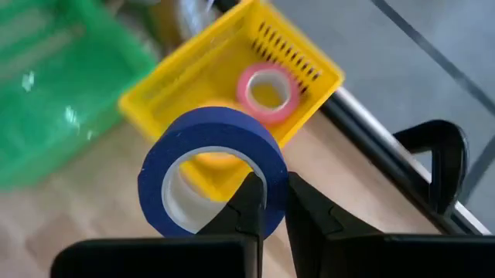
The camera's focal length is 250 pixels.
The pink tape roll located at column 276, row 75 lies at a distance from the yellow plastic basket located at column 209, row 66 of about 6 cm.
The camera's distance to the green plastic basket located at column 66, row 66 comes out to 23 cm.
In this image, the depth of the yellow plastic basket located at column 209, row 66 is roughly 24 cm.
